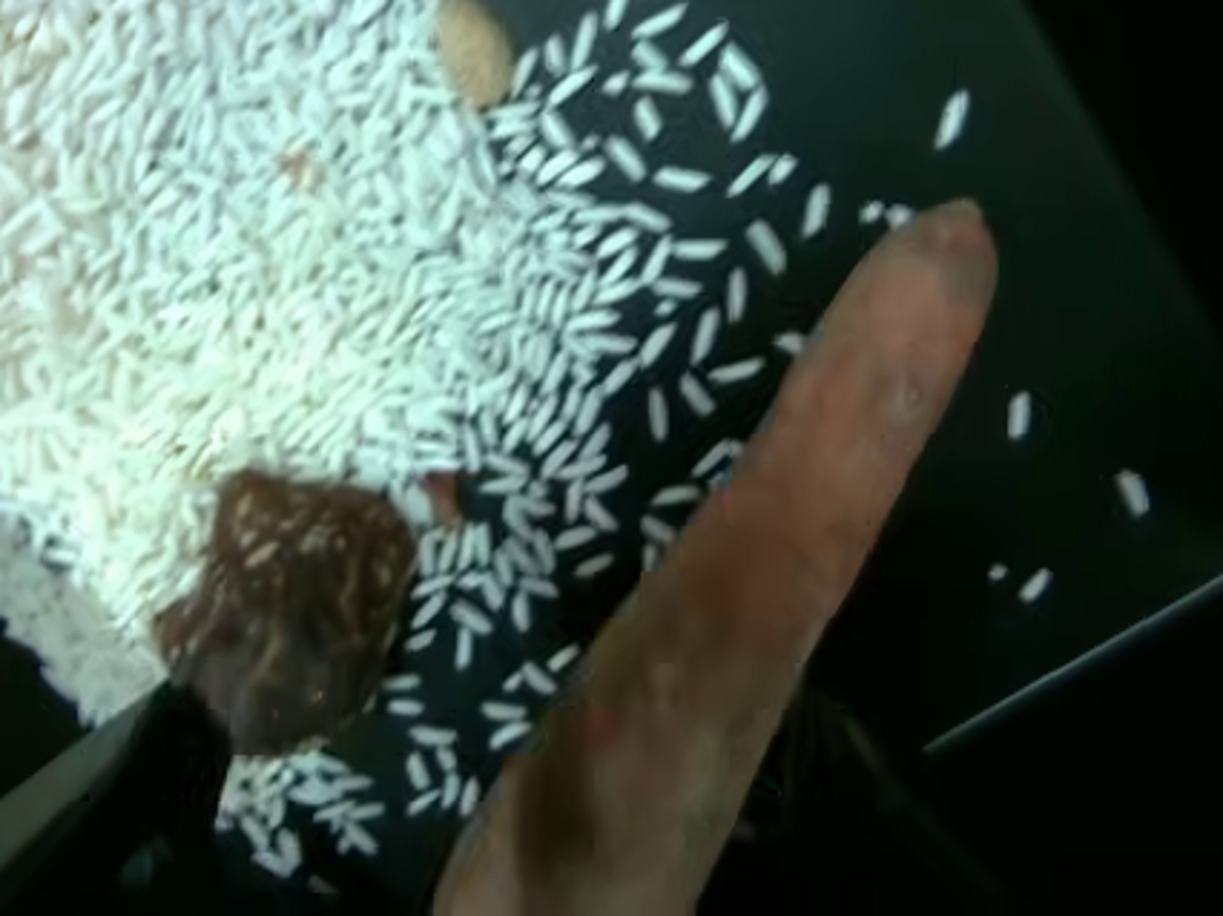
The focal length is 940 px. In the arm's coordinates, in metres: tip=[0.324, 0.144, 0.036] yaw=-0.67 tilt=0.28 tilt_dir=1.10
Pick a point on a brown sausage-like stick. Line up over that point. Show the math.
Brown sausage-like stick: pixel (595, 834)
Going straight down, the gripper lands at: (514, 584)
Gap right in the picture ≈ 0.011 m
Gap up in the picture ≈ -0.017 m
Picture right, in the arm's axes = (cos(yaw), sin(yaw)) = (cos(-0.67), sin(-0.67)) = (0.784, -0.621)
Picture up, in the arm's axes = (-sin(yaw), cos(yaw)) = (0.621, 0.784)
Move = gap right · picture right + gap up · picture up = 0.011 · (0.784, -0.621) + (-0.017) · (0.621, 0.784) = (-0.002, -0.020) m
Goal = tip + move = (0.324, 0.144) + (-0.002, -0.020) = (0.322, 0.124) m
Length of the move = √((-0.002)² + (-0.020)²) = 0.02010 m
Already lined up (within 0.02 m)? 0.02010 ≥ 0.02, so no
